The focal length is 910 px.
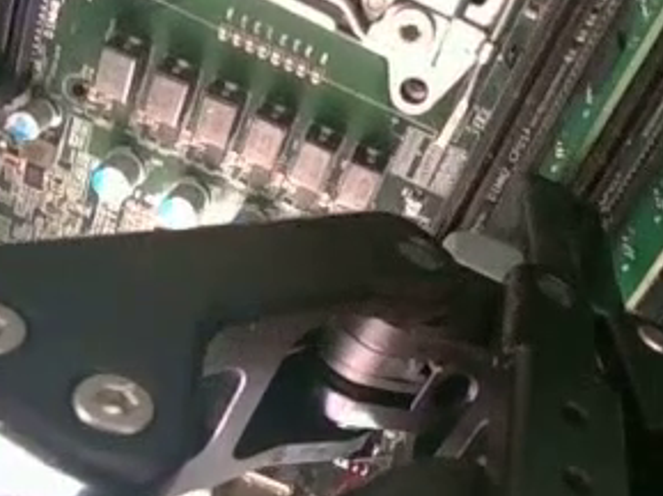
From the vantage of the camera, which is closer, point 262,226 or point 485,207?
point 262,226

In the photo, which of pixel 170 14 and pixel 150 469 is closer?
pixel 150 469

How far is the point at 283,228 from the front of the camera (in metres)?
0.11

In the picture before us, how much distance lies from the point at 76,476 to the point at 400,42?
117 mm

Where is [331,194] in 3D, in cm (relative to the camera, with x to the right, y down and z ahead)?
(0.0, -1.1, 19.2)

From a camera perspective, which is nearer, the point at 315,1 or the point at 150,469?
the point at 150,469

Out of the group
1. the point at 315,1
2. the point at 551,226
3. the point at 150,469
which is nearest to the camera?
the point at 150,469

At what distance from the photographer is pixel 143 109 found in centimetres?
19.4

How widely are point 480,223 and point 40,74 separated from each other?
9.5cm

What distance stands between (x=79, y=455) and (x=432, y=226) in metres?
0.13

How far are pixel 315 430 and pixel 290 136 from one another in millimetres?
90

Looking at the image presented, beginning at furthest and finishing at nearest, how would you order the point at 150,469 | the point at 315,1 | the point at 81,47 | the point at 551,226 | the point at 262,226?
the point at 81,47 → the point at 315,1 → the point at 551,226 → the point at 262,226 → the point at 150,469

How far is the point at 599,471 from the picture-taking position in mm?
85

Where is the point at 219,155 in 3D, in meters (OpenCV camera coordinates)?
(-0.022, -0.019, 0.192)

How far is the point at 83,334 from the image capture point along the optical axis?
0.273 ft

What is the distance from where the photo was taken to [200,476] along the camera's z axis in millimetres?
98

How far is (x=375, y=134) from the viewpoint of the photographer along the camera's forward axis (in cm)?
18.5

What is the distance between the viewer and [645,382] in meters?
0.11

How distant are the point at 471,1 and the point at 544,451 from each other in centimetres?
10.2

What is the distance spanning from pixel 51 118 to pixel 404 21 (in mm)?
79

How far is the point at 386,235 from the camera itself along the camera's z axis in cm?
12.1

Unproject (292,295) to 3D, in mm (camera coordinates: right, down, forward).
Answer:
(-4, 5, 101)

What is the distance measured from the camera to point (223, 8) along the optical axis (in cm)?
18.0
